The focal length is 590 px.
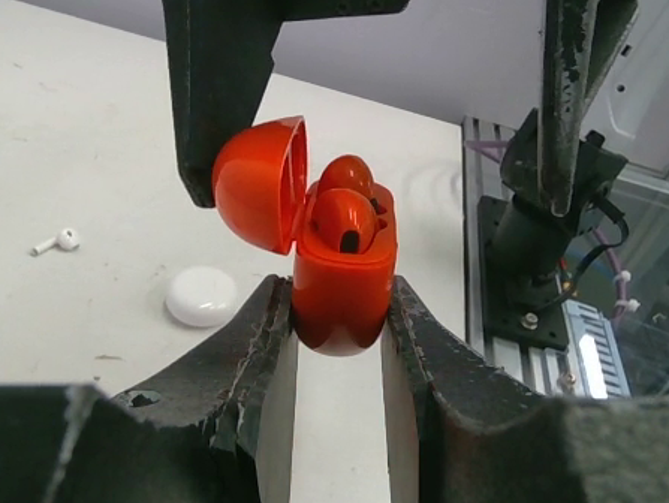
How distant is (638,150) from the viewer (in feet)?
2.532

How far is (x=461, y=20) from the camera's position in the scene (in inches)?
28.20

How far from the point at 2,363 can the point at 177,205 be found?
0.632 ft

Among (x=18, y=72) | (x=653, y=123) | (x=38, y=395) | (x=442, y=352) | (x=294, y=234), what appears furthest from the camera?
(x=653, y=123)

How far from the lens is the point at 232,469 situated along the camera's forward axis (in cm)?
6.6

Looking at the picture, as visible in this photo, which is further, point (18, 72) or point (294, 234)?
point (18, 72)

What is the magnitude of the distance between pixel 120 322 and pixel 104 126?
0.257 metres

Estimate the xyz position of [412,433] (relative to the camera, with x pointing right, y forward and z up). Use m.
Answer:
(0.010, 0.079, -0.024)

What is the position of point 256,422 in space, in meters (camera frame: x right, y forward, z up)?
(-0.010, 0.079, -0.023)

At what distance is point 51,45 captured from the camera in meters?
0.671

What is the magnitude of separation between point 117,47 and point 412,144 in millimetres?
380

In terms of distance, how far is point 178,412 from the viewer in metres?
0.067

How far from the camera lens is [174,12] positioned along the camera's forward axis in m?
0.121

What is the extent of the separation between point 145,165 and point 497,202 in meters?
0.352

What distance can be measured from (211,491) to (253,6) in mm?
127

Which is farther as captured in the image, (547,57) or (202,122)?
(202,122)

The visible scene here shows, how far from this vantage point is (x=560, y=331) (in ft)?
1.580

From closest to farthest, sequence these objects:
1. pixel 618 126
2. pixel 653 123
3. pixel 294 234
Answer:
pixel 294 234, pixel 618 126, pixel 653 123

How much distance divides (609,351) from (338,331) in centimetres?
43.7

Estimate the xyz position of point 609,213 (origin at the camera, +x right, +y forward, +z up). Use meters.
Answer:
(0.210, 0.442, 0.029)

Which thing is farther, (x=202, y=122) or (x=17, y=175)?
(x=17, y=175)

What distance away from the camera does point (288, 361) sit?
0.386 ft

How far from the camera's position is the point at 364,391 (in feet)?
1.292
